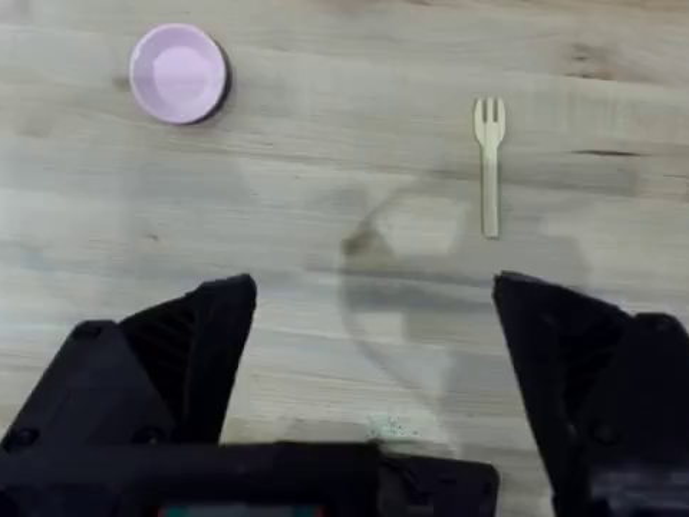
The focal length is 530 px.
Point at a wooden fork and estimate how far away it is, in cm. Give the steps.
Location: (488, 144)
Endpoints: (488, 97), (498, 236)
Apparent size = √((498 − 488)² + (236 − 97)²) = 139 px
Real size ≈ 11.4 cm
Depth = focal length × real size / apparent size = 530 × 11.4 / 139 = 43.5 cm
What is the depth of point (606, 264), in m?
0.440
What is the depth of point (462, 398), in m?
0.456
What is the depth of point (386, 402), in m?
0.459
